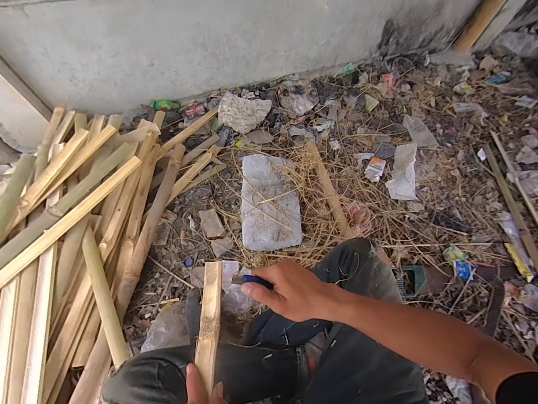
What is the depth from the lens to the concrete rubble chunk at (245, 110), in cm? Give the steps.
Edges: (218, 105), (267, 115)
Real size parallel to the image plane: about 22.7 cm
Size in pixels = sqrt((267 - 218)^2 + (115 - 105)^2) = 50 px
Focal length: about 230 px
Distance from the camera = focal length * real size / size in pixels = 230 * 22.7 / 50 = 104.4 cm
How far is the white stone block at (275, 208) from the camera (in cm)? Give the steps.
Edges: (264, 154), (271, 251)
Real size parallel to the image plane: about 35.0 cm
Size in pixels = sqrt((271 - 264)^2 + (251 - 154)^2) = 97 px
Distance from the camera = focal length * real size / size in pixels = 230 * 35.0 / 97 = 83.0 cm
